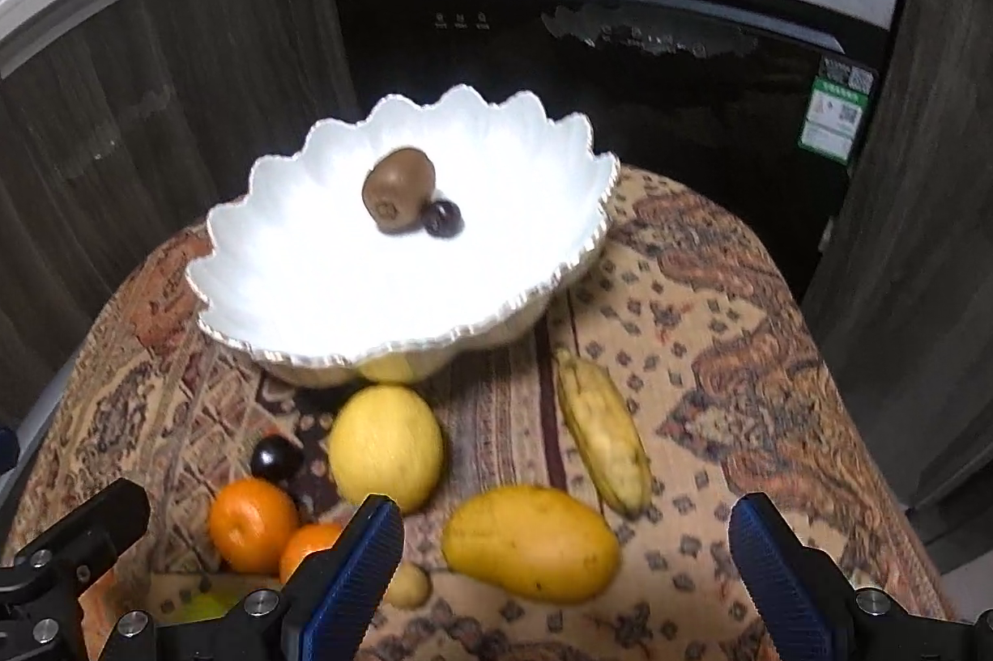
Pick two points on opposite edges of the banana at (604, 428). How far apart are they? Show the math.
Real size ≈ 2.9 cm
Opposite edges: (576, 442), (631, 416)
Size in pixels = √((631 − 576)² + (442 − 416)²) = 61 px
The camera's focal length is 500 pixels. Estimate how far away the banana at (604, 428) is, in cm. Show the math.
Distance from the camera = focal length × real size ÷ size in pixels = 500 × 2.9 ÷ 61 = 23.8 cm
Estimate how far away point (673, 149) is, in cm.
42.8
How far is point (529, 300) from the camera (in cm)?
22.1
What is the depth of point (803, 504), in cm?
22.2
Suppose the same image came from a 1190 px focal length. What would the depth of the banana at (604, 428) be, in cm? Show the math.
Distance from the camera = focal length × real size ÷ size in pixels = 1190 × 2.9 ÷ 61 = 56.6 cm
